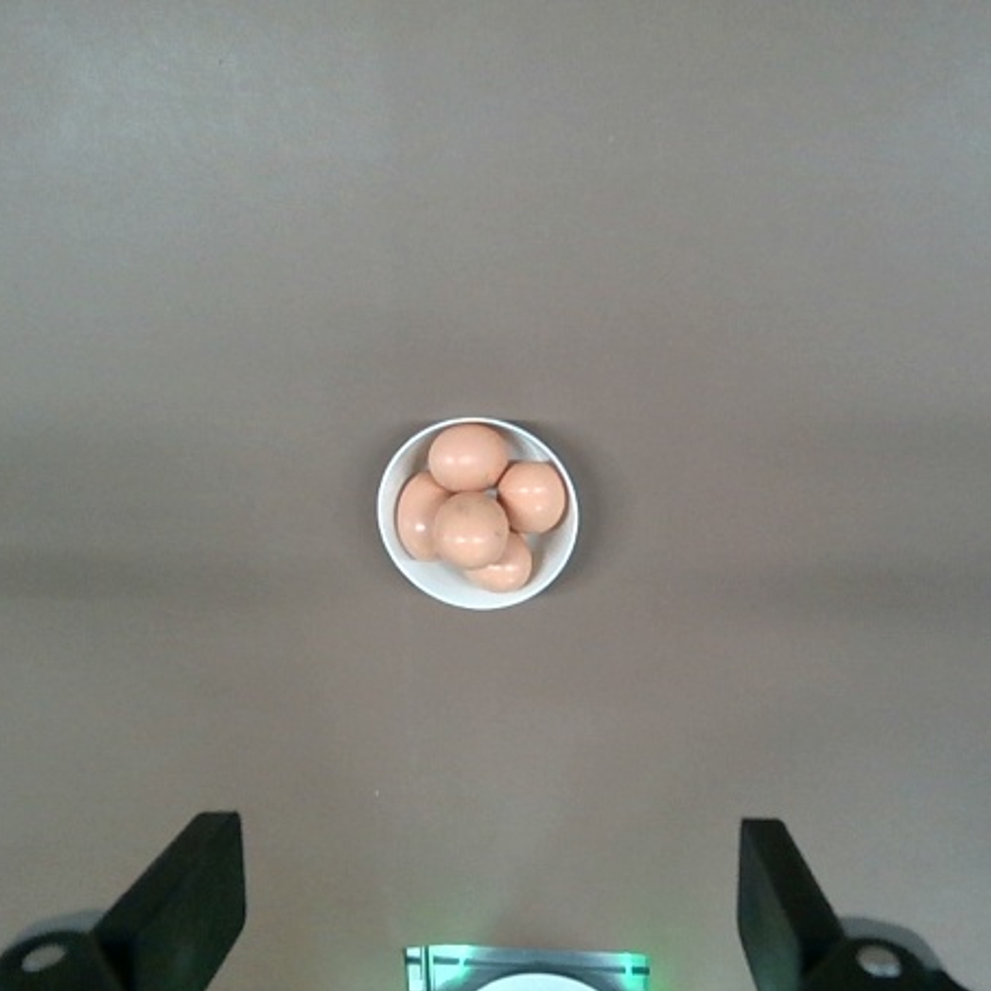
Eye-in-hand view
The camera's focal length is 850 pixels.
width of the egg at <469, 458> more than 9 cm? Answer in JSON.
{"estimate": false}

Looking through the camera, how would the egg at <469, 458> have to move, left/right, up/down and forward/back, to end up at the white bowl at <552, 548>? Report lengths in cm. Count left and up and forward as positive. Answer in JSON.
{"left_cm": -4.7, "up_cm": -5.2, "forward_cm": 3.1}

